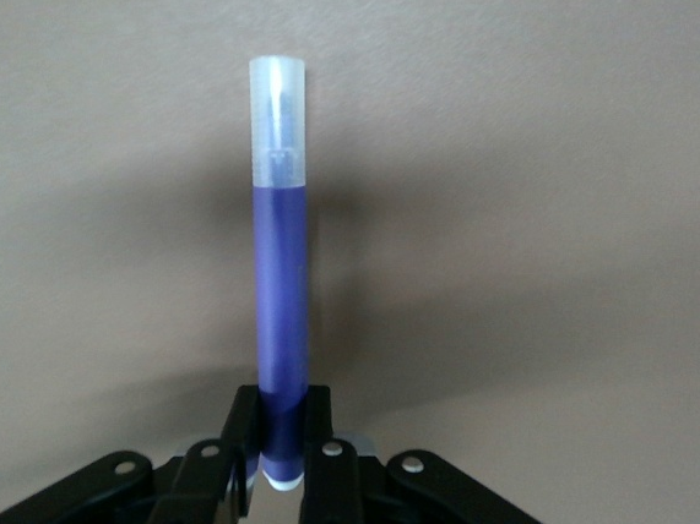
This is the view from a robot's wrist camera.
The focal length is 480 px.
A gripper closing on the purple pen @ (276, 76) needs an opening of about 14 mm.
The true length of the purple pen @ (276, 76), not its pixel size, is 127 mm.
